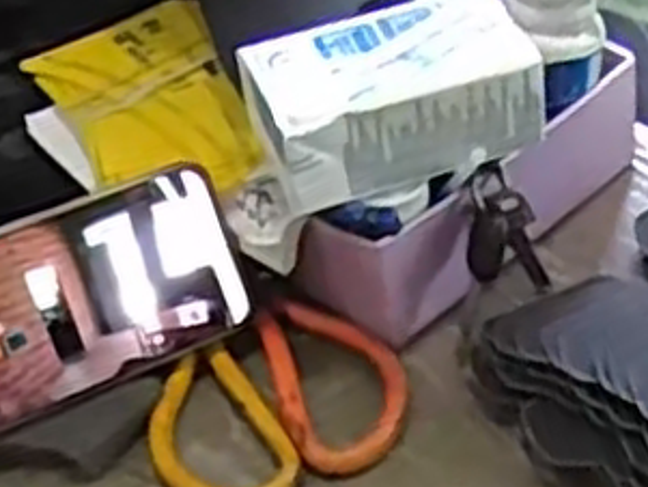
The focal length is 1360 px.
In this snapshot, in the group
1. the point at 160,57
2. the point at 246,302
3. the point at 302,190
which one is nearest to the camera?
the point at 302,190

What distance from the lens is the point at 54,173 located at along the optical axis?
0.604 m

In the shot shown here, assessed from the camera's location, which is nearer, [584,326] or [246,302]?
[584,326]

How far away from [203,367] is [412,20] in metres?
0.171

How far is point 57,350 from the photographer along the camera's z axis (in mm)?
554

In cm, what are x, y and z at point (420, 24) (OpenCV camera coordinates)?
(3.9, -8.8, 54.2)

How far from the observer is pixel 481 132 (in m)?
0.528

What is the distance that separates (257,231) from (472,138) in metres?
0.100

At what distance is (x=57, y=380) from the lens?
555mm

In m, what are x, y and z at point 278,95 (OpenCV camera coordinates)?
(-0.017, -0.056, 0.517)

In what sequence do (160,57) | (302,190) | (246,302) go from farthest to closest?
(160,57)
(246,302)
(302,190)

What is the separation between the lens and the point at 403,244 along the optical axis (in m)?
0.541

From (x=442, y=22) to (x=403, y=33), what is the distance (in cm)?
1.7

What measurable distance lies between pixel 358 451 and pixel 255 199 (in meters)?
0.115

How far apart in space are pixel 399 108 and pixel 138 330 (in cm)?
14.5

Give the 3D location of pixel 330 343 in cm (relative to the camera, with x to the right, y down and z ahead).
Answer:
(0.3, 4.3, 58.4)

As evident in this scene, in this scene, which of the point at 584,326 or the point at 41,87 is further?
the point at 41,87

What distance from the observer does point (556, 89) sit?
574mm

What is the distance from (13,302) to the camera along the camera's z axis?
1.793 ft

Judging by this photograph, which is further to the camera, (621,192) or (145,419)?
(621,192)

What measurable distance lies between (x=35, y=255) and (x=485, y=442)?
7.61 inches

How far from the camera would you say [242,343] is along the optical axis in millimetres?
584

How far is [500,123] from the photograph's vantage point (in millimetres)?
528
